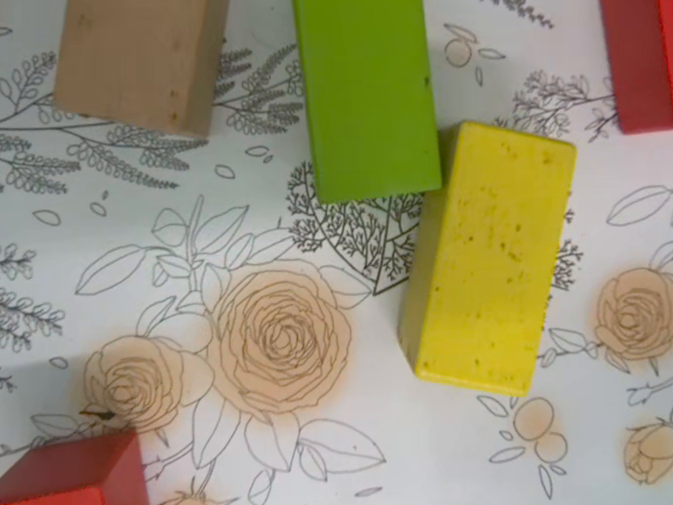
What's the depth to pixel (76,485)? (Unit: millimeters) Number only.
145

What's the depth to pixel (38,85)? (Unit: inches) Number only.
6.3

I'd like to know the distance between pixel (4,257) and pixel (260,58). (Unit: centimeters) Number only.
8.5

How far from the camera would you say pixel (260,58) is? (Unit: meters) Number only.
0.163

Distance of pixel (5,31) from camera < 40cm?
yes

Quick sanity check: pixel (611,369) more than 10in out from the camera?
no

